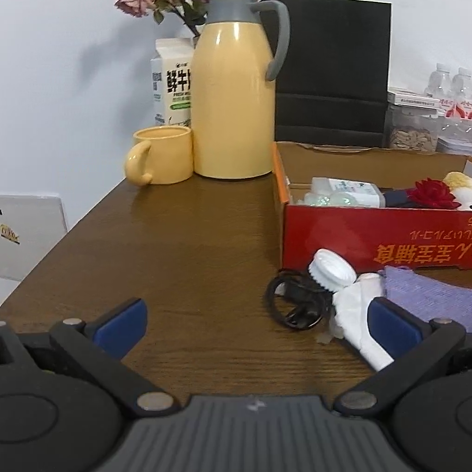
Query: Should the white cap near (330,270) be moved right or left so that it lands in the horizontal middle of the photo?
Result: left
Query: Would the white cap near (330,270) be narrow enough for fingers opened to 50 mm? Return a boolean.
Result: true
